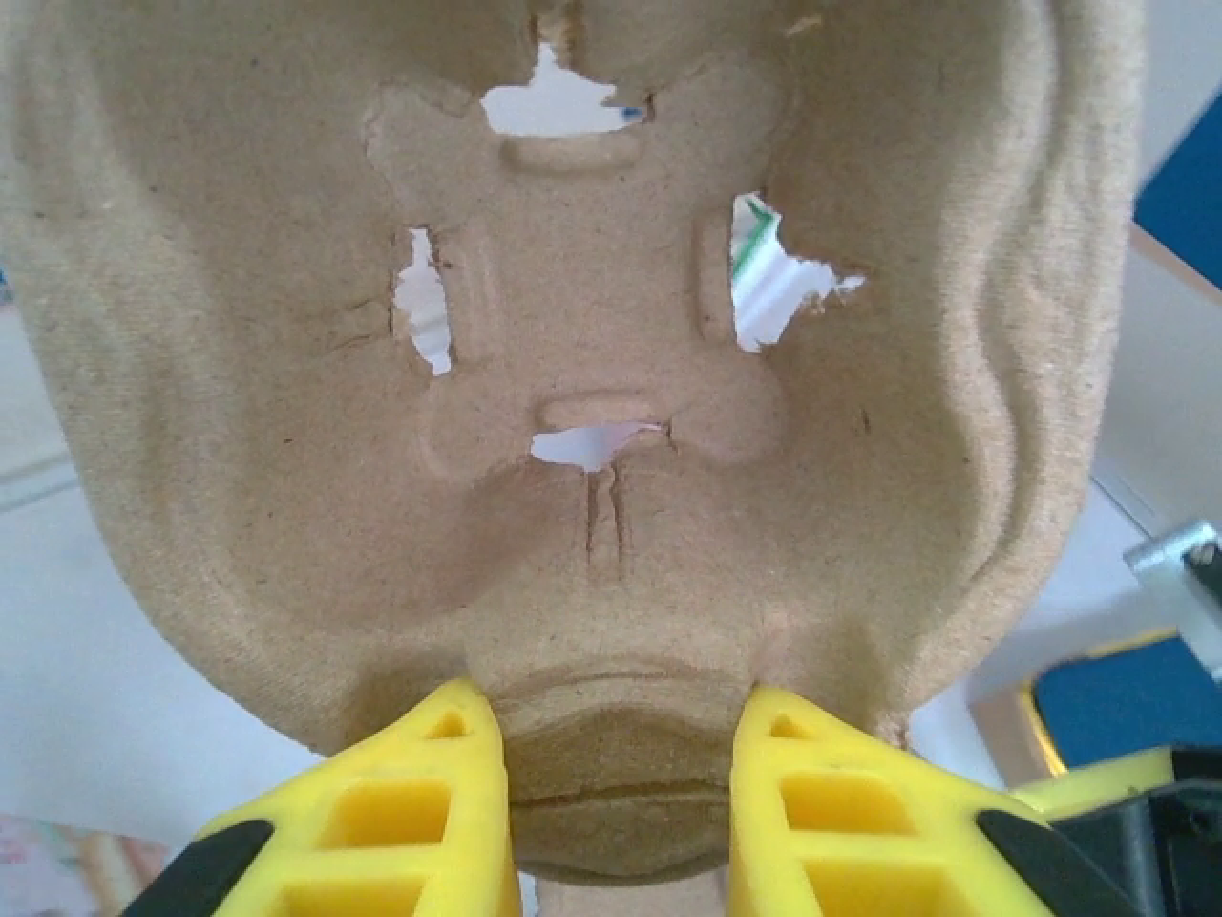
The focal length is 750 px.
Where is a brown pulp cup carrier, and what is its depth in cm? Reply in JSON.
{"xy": [592, 287], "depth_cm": 11.1}
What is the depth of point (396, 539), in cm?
10.0
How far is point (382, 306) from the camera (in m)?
0.103
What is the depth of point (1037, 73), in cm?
6.7
